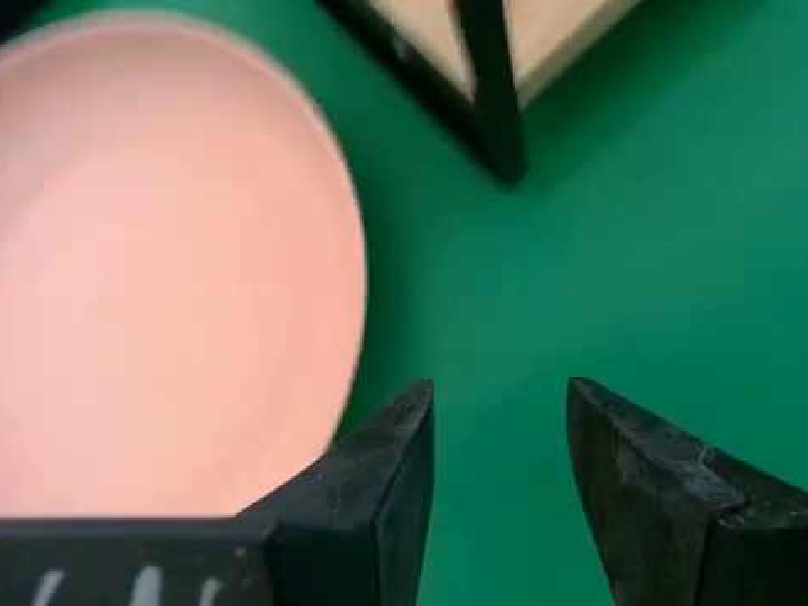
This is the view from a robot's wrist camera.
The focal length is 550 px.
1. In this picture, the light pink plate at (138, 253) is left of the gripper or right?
Confirmed: left.
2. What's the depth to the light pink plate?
Around 20.7 centimetres.
